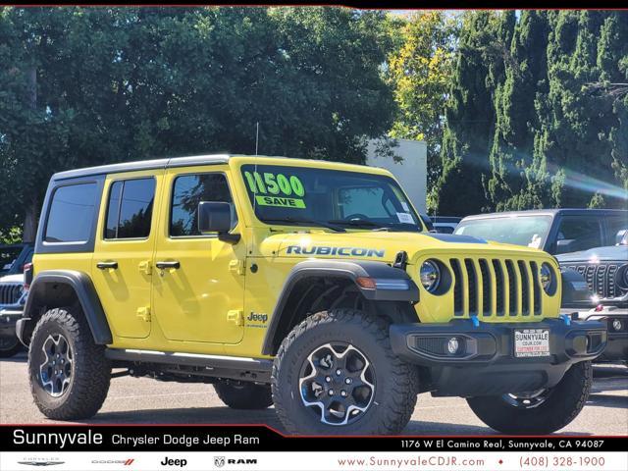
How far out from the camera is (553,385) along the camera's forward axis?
279 inches

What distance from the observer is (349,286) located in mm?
6781

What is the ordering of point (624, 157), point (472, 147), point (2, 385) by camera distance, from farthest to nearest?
point (472, 147), point (624, 157), point (2, 385)

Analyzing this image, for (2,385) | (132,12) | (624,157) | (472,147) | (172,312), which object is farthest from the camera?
(472,147)

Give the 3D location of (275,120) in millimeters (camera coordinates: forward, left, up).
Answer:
(27969, 1030, 3064)

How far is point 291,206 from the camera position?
7.83 metres

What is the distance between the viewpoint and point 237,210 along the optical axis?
7668mm

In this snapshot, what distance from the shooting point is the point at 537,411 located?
7.62 m

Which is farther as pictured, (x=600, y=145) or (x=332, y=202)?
(x=600, y=145)

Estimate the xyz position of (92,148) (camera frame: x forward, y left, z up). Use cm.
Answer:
(2612, 549, 216)

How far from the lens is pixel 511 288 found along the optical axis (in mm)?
6996

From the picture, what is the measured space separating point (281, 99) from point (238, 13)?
280cm

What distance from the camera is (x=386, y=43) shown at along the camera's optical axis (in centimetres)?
3172

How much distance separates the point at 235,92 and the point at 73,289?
18.6 meters

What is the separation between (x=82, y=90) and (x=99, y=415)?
1848cm

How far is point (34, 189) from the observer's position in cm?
2620

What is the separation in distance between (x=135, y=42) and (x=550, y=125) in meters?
15.4

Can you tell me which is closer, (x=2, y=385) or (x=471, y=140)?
(x=2, y=385)

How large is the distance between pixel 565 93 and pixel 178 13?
1322cm

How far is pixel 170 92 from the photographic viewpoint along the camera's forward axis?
27.1 meters

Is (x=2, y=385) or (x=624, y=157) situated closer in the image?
(x=2, y=385)

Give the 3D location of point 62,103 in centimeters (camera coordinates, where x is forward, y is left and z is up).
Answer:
(2620, 627, 329)

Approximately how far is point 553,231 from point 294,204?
545 centimetres
